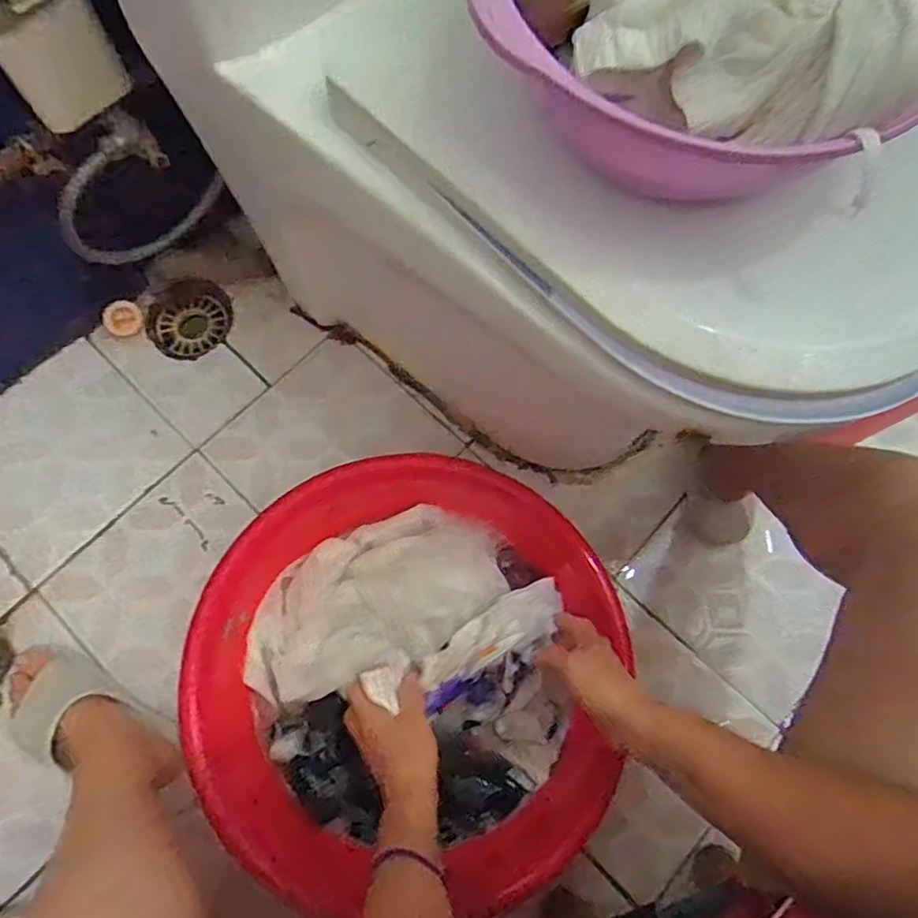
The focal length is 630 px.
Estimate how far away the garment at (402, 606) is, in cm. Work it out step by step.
Edges: (251, 690), (551, 577)
Actual size ≈ 32.5 cm
Apparent size = √((551 − 251)² + (690 − 577)²) = 321 px
Distance = focal length × actual size / apparent size = 630 × 32.5 / 321 = 63.8 cm
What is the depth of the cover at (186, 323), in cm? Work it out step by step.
Edges: (150, 328), (231, 327)
Actual size ≈ 11.1 cm
Apparent size = √((231 − 150)² + (328 − 327)²) = 81 px
Distance = focal length × actual size / apparent size = 630 × 11.1 / 81 = 86.3 cm
